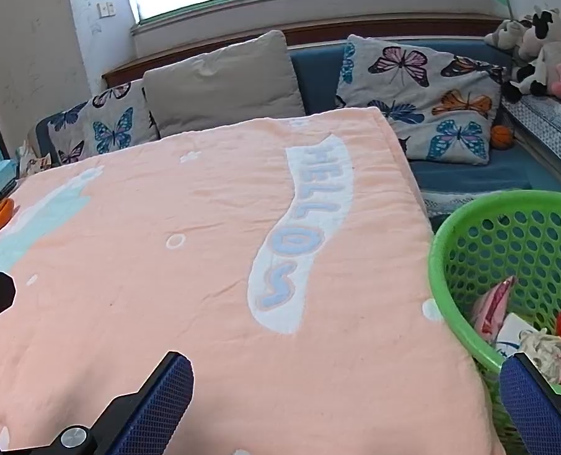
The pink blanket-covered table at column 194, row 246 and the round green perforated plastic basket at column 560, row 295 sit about 45 cm from each other.
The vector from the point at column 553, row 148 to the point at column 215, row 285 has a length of 103 cm.
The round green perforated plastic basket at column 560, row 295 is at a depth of 38 cm.
